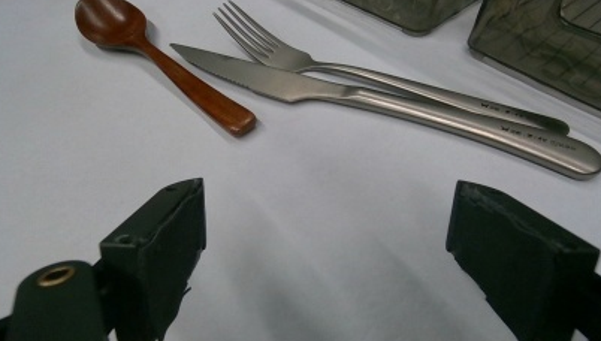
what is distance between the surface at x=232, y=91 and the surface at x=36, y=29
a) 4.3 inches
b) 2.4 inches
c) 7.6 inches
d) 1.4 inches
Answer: c
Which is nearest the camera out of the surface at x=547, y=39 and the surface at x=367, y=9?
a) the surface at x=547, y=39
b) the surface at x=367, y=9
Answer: a
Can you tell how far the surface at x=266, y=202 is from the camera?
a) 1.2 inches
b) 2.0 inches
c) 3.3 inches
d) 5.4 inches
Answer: d
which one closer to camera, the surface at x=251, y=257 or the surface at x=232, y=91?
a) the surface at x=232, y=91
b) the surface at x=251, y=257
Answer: b
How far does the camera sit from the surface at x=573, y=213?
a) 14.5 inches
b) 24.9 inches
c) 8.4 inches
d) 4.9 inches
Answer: d
